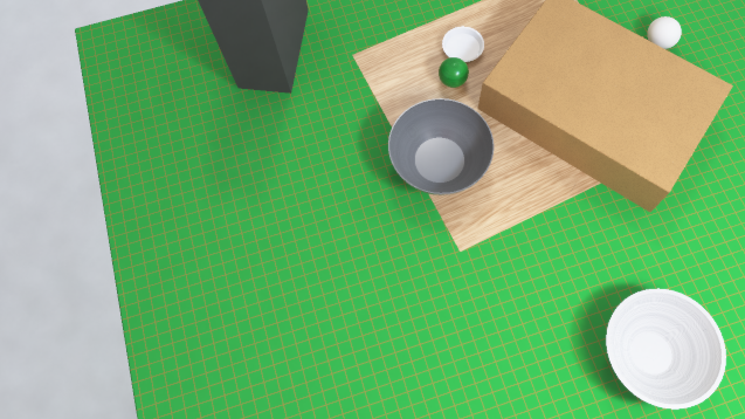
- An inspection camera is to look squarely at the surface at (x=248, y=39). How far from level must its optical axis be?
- Approx. 0°.
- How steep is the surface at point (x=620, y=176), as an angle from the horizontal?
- Approx. 90°.
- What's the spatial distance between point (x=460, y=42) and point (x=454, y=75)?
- Approx. 7.9cm.
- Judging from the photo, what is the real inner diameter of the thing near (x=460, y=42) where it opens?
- Approx. 5.2cm.
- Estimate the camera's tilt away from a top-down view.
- Approx. 20°.
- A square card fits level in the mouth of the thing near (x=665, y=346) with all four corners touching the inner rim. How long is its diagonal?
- Approx. 11.7cm.
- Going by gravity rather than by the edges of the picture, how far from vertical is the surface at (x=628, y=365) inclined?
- Approx. 41°.
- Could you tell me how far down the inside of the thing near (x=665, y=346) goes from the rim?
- Approx. 4.6cm.
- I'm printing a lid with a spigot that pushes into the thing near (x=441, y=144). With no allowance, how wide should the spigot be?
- Approx. 12.5cm.
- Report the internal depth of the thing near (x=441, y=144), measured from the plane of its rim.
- Approx. 4.4cm.
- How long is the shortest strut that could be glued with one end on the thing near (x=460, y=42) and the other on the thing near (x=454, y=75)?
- Approx. 0.6cm.
